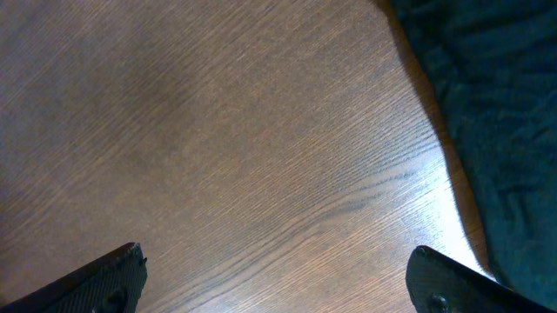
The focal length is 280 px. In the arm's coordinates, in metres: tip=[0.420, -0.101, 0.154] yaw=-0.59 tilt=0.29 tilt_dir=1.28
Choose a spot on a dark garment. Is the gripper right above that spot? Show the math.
Dark garment: pixel (484, 42)
Going straight down, the gripper lands at: (292, 165)
Gap right in the image ≈ 0.137 m
Gap up in the image ≈ 0.099 m
Image right, in the arm's axes = (cos(yaw), sin(yaw)) = (cos(-0.59), sin(-0.59)) = (0.831, -0.556)
Image up, in the arm's axes = (-sin(yaw), cos(yaw)) = (0.556, 0.831)
Move = gap right × image right + gap up × image up = 0.137 × (0.831, -0.556) + 0.099 × (0.556, 0.831) = (0.169, 0.006) m
New position = tip + move = (0.420, -0.101) + (0.169, 0.006) = (0.589, -0.095) m
Distance to move = √(0.169² + 0.006²) = 0.169 m
Lined up (within 0.02 m)? 0.169 ≥ 0.02, so no
